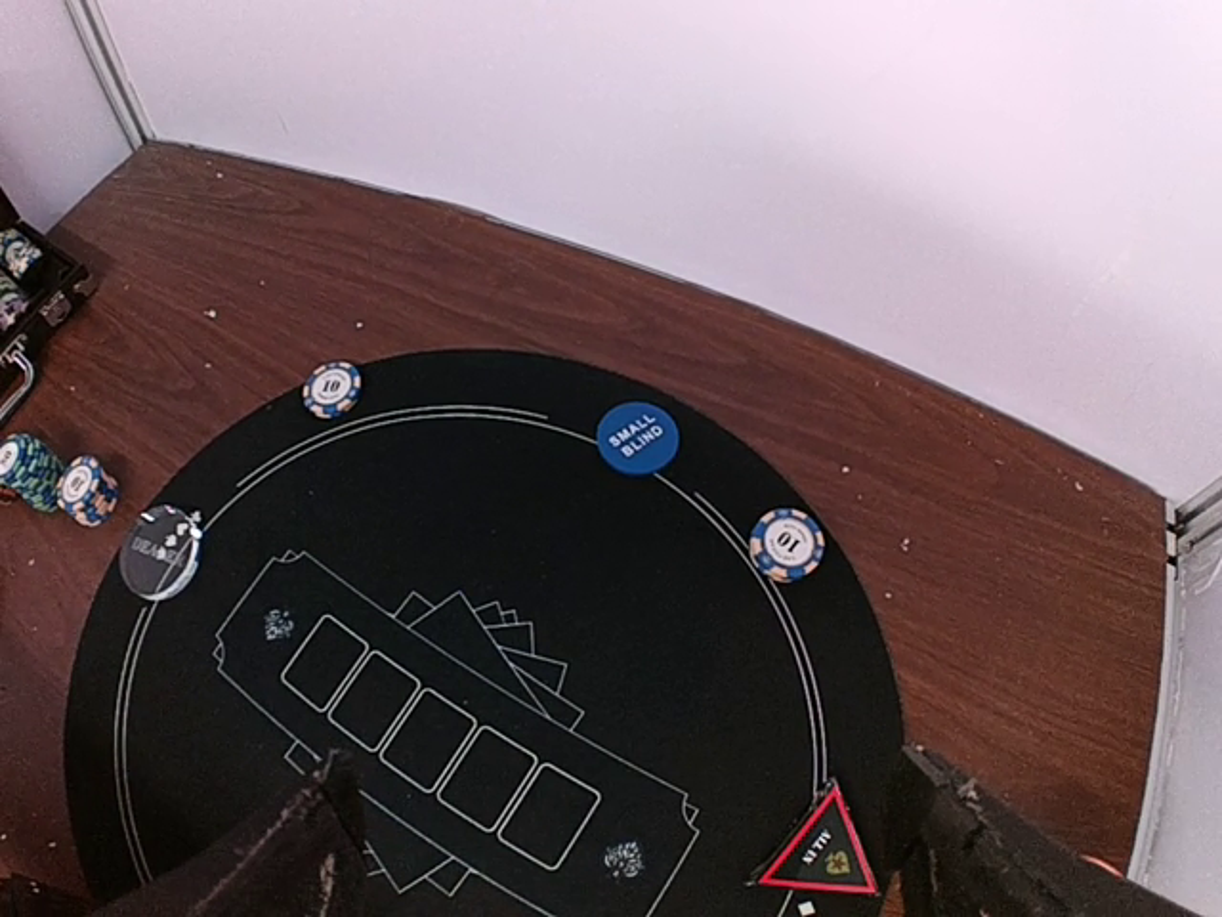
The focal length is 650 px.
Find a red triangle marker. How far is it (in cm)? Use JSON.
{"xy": [818, 854], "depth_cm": 25.9}
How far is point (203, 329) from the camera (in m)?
0.42
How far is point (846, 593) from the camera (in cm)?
33.8
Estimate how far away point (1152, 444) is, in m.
0.37
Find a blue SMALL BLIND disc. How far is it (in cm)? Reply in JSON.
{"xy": [636, 438], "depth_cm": 38.2}
